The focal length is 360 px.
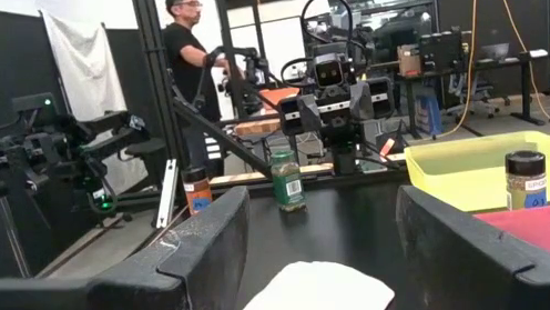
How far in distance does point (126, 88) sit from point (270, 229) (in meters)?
3.305

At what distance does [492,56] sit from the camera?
147.09 inches

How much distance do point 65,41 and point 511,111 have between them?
4.654m

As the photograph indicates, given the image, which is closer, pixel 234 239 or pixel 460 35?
pixel 234 239

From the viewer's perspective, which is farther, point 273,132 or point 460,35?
point 460,35

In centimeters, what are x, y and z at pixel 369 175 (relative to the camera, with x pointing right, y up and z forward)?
(19.9, -4.1, 74.5)

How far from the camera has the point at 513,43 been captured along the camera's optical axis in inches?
155.58

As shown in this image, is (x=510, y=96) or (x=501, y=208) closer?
(x=501, y=208)

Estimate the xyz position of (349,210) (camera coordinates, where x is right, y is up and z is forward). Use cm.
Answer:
(13.2, -9.7, 62.9)

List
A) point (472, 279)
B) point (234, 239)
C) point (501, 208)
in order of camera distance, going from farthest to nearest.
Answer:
point (501, 208)
point (234, 239)
point (472, 279)

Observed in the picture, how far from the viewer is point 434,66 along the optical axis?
3.556m

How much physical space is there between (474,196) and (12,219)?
2679mm

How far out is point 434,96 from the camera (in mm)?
3795

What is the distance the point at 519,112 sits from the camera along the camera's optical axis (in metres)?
4.016

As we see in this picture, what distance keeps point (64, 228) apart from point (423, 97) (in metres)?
3.539

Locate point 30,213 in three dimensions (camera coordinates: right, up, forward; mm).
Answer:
(-1602, -385, 2466)

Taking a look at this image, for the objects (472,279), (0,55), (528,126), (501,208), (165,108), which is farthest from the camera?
(528,126)

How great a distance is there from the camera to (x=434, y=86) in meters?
3.796

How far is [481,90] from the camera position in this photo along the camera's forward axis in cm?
402.7

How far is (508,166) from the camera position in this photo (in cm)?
44.4

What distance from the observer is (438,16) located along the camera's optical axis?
397.0 cm

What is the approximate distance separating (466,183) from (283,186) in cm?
30.5

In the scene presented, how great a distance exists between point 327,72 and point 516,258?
0.550m
